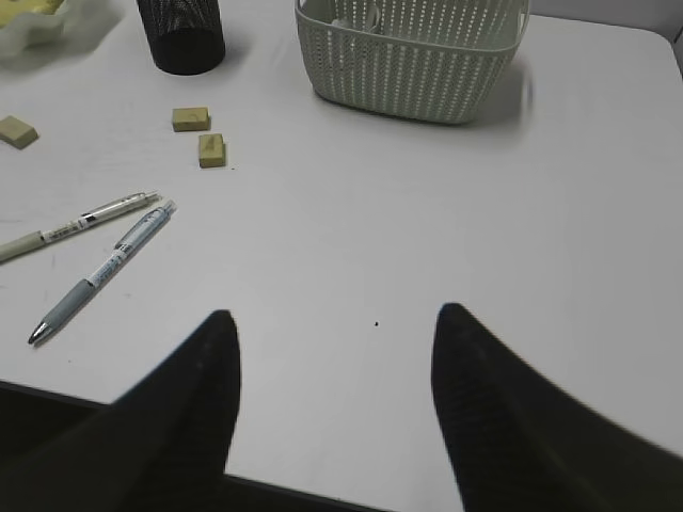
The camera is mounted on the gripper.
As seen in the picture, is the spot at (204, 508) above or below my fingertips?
below
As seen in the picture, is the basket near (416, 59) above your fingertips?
yes
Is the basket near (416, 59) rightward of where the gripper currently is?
yes
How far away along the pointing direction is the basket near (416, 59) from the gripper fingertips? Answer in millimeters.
368mm
